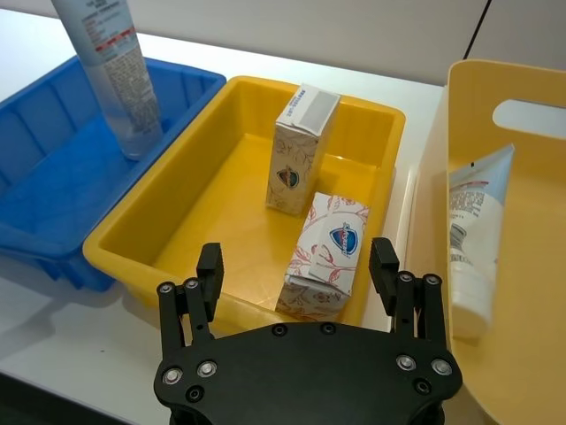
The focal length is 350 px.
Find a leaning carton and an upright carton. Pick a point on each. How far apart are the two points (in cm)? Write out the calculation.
Leaning carton: at (328, 251), depth ≈ 17.8 cm
Upright carton: at (298, 150), depth ≈ 26.6 cm
Gap in the image plane ≈ 6.8 cm
Depth gap = 26.6 − 17.8 = 8.8 cm
Total distance = √(gap in the image plane² + depth gap²) = √(6.8² + 8.8²) = 11.1 cm
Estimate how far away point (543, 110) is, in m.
0.467
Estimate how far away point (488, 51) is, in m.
0.449
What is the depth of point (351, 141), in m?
0.360
